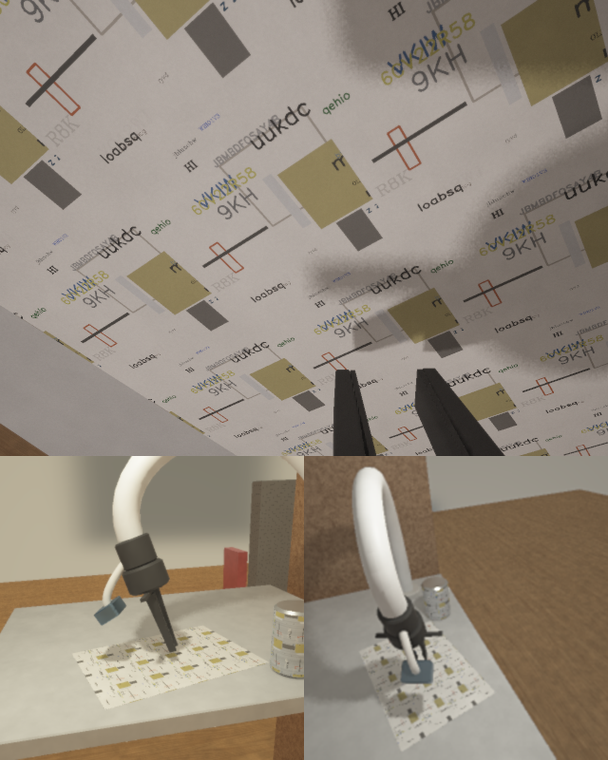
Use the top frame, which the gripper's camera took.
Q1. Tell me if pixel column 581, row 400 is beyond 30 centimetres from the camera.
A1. No

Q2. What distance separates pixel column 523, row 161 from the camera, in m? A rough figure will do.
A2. Approximately 0.09 metres

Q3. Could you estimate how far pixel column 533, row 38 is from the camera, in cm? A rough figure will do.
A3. Approximately 8 centimetres

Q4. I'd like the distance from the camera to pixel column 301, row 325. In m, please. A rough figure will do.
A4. Approximately 0.12 metres

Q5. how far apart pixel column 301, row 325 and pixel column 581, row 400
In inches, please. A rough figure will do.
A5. Approximately 5 inches

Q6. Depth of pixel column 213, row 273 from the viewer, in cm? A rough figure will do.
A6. Approximately 11 centimetres

